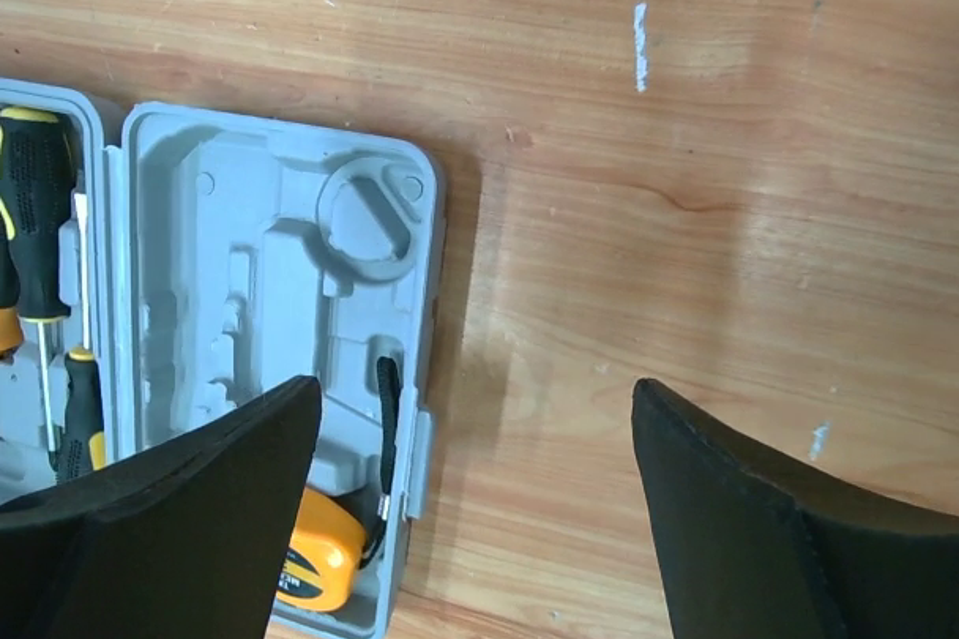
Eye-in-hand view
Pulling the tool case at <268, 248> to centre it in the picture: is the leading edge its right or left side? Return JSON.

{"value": "right"}

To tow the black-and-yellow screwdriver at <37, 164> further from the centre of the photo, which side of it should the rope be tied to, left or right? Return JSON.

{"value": "left"}

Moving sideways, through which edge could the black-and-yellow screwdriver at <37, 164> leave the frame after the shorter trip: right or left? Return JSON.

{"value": "left"}

